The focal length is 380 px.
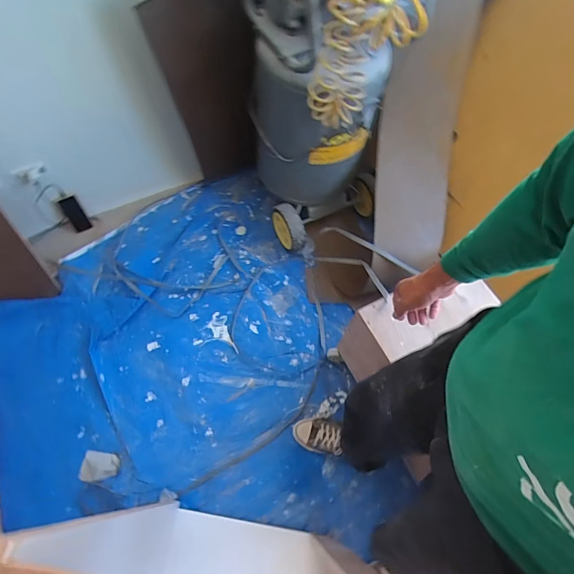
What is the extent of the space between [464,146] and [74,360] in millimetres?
1528

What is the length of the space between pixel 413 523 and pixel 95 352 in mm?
1110

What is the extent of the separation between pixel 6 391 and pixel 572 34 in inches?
80.87

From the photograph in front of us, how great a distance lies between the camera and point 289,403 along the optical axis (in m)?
1.311

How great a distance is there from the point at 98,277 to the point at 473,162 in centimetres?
141.0

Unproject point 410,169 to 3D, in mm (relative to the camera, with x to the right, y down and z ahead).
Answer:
(452, -432, 1399)

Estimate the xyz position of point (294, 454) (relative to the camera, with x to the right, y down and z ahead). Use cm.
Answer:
(2.6, 54.7, 124.6)

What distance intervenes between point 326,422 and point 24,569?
982 mm

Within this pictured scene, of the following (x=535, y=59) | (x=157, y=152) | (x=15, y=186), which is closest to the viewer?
(x=535, y=59)

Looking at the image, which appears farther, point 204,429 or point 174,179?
point 174,179

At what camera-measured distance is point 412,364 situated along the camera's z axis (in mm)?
671

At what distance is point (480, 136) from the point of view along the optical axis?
4.218 feet

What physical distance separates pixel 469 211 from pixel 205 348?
1091 mm

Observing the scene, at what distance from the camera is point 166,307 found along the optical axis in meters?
1.424

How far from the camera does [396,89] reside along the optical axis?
46.51 inches

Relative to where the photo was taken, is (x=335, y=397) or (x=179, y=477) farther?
(x=335, y=397)

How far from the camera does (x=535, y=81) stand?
119.1 centimetres

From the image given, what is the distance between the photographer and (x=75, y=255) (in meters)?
1.427

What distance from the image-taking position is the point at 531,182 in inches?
17.06

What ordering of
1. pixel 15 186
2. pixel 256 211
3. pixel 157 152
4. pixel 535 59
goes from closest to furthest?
1. pixel 535 59
2. pixel 15 186
3. pixel 157 152
4. pixel 256 211

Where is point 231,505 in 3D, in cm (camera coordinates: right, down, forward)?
(-16.9, 66.1, 115.3)

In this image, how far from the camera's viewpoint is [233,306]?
1.461m

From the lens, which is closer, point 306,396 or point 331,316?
point 306,396
